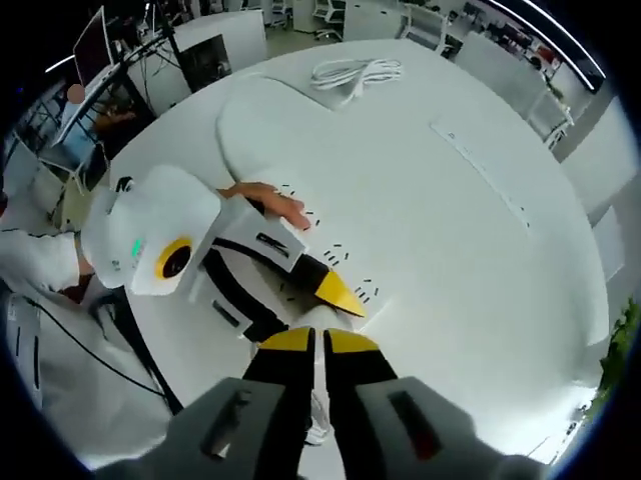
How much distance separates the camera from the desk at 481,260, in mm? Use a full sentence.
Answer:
From the lens, the desk at 481,260 is about 228mm away.
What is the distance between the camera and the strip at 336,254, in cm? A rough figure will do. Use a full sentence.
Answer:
The distance from the camera to the strip at 336,254 is 20cm.
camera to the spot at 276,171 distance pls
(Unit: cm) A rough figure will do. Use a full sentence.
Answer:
Relative to the camera, the spot at 276,171 sits at a depth of 26cm.
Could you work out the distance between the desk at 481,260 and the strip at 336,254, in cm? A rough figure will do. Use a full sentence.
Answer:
A straight line from the desk at 481,260 to the strip at 336,254 would be 21cm long.
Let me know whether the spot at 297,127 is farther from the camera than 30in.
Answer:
Nope
